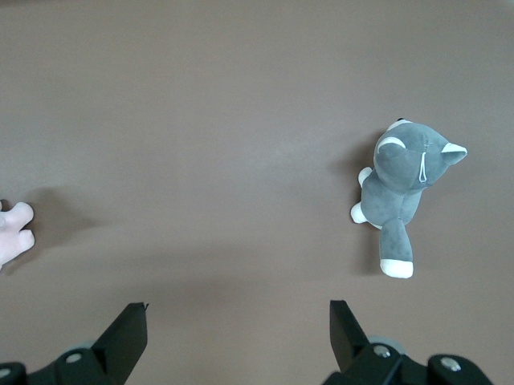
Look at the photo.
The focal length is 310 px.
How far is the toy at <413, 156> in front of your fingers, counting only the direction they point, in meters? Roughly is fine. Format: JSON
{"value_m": 0.32}
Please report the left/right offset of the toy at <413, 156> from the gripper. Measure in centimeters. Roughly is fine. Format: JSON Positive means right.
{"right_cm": 25}
